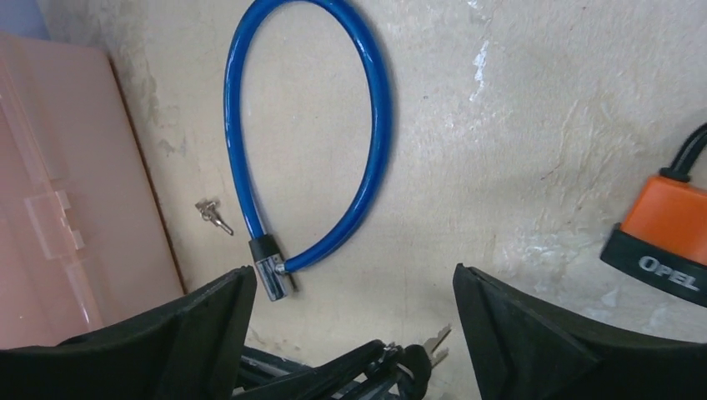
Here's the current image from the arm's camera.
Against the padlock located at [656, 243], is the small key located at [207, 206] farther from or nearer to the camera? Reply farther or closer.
farther
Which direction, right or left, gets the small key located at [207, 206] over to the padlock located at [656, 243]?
right
